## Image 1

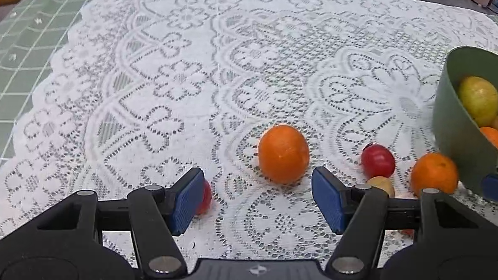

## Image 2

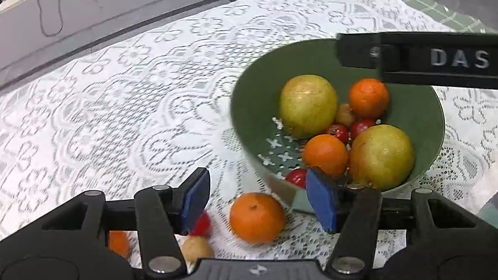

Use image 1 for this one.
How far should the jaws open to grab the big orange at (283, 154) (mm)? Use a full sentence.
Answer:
A gripper closing on the big orange at (283, 154) needs an opening of about 42 millimetres.
